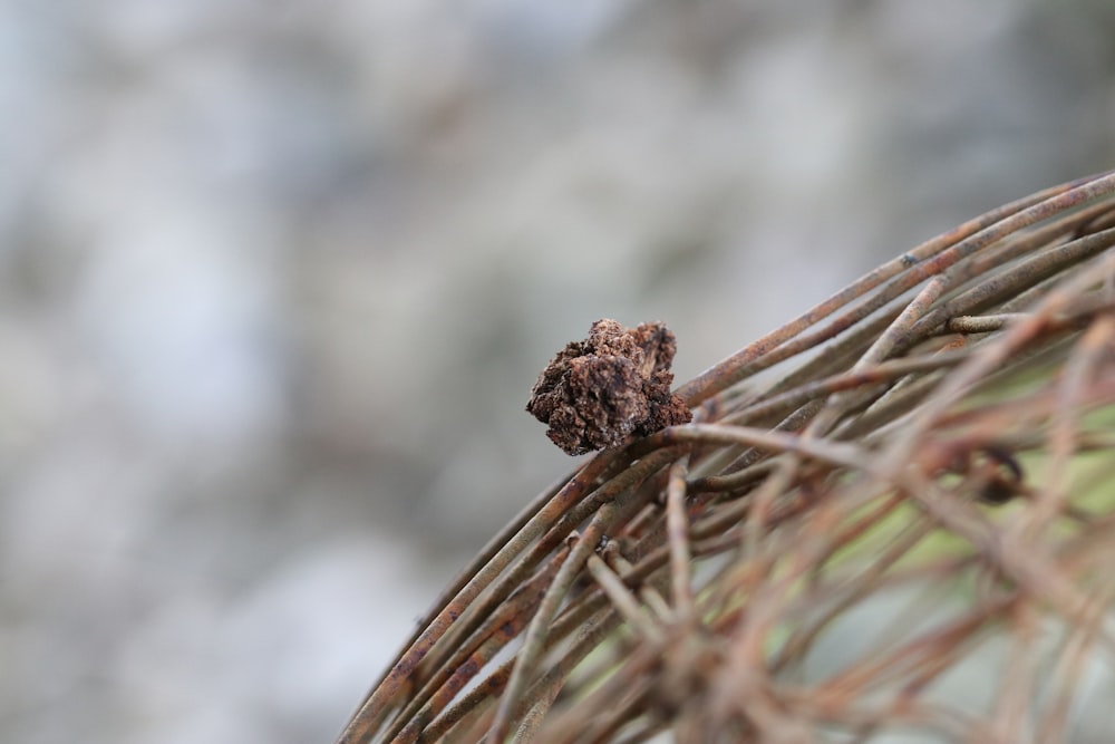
How far is the dried plant debris at pixel <609, 387> from where the picture was taken? Roughly is fine. Tell me briefly.

0.11 m from the camera.

